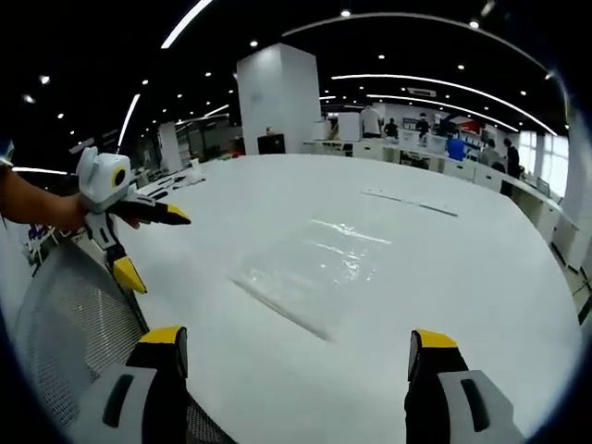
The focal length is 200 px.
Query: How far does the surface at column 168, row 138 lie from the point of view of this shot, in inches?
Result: 161.4 in.
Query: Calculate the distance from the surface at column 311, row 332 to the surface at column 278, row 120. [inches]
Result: 110.0 in.
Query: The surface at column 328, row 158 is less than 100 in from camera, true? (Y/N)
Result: Y.
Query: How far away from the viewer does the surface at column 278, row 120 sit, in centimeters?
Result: 238.3 cm.
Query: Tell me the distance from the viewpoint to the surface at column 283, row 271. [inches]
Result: 10.7 in.
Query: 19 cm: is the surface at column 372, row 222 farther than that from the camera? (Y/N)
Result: Y.
